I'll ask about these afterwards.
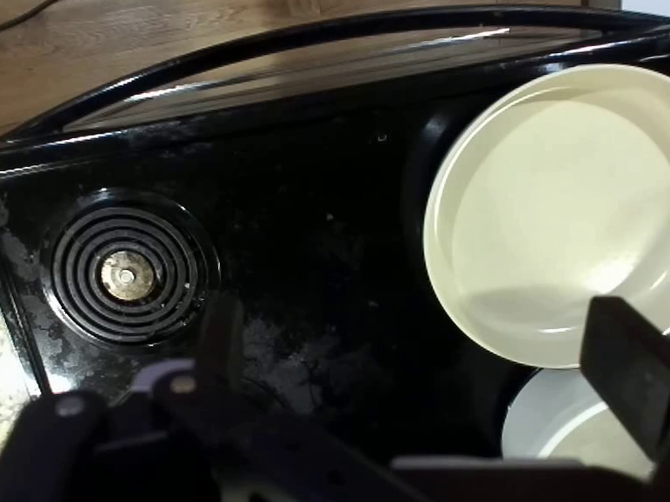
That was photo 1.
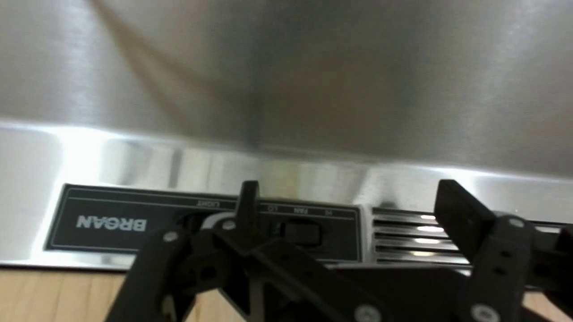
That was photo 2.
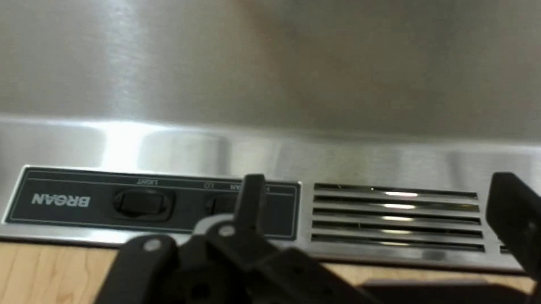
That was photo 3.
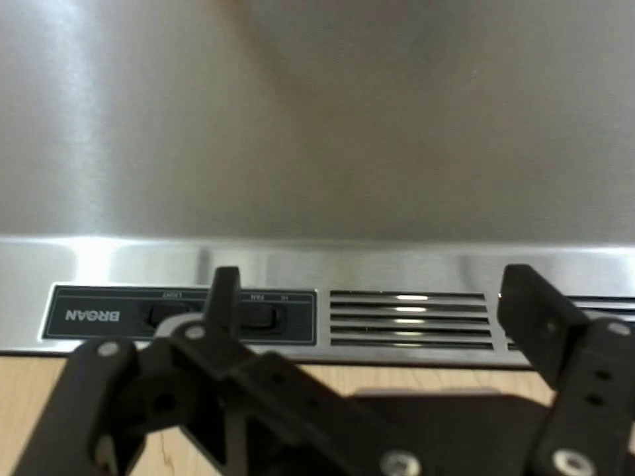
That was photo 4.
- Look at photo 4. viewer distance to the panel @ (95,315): 251 mm
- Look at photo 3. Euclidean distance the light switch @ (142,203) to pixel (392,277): 126 mm
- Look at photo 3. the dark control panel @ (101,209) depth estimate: 213 mm
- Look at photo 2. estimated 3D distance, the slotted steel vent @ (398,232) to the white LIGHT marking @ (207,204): 99 mm
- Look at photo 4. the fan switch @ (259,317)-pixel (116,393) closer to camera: pixel (116,393)
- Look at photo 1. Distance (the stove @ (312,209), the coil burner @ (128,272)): 203 mm
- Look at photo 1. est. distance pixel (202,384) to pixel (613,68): 565 mm
